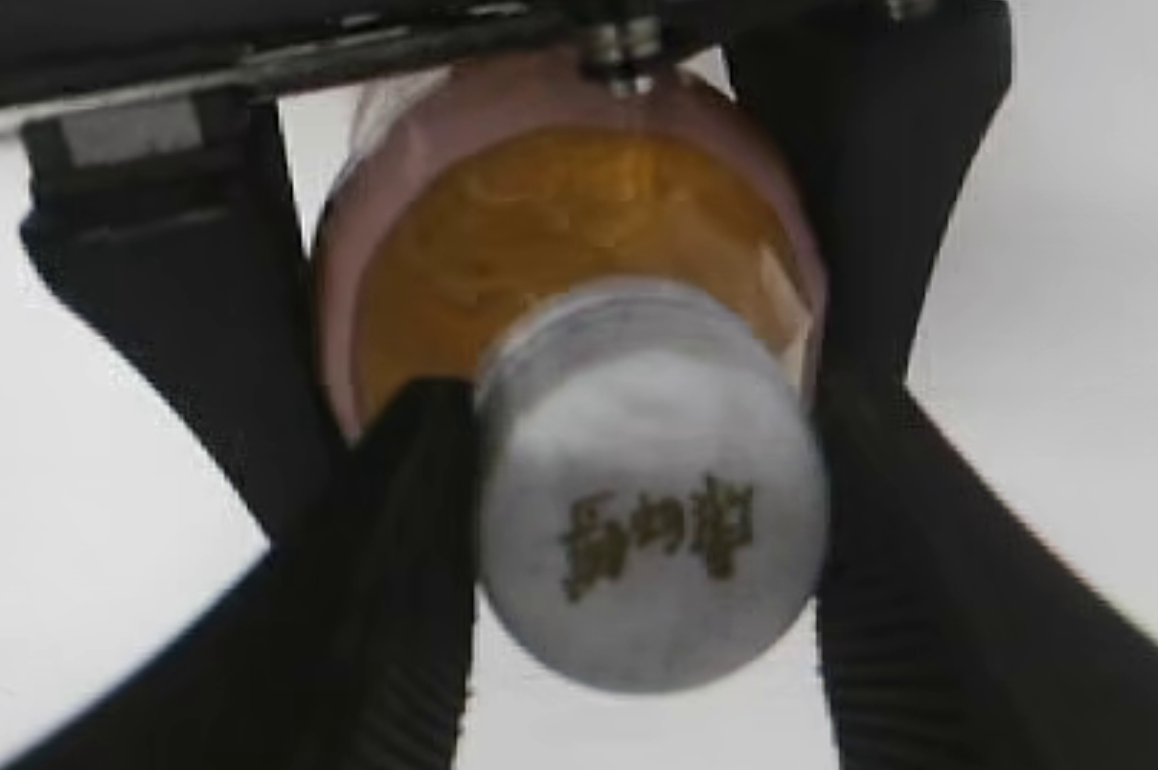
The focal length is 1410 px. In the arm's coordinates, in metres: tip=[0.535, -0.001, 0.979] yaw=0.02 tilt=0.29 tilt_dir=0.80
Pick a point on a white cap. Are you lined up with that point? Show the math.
White cap: pixel (647, 521)
Spot straight below the gripper: (653, 490)
Gap right in the picture: about -0.004 m
Gap up in the picture: about 0.004 m
Picture right, in the arm's axes = (cos(yaw), sin(yaw)) = (cos(0.02), sin(0.02)) = (1.000, 0.020)
Picture up, in the arm's axes = (-sin(yaw), cos(yaw)) = (-0.020, 1.000)
Move = gap right * picture right + gap up * picture up = -0.004 * (1.000, 0.020) + 0.004 * (-0.020, 1.000) = (-0.004, 0.004) m
Target = tip + move = (0.535, -0.001) + (-0.004, 0.004) = (0.531, 0.003) m
Distance to move = sqrt((-0.004)^2 + 0.004^2) = 0.006 m
Lined up (within 0.02 m)? 0.006 < 0.02, so yes
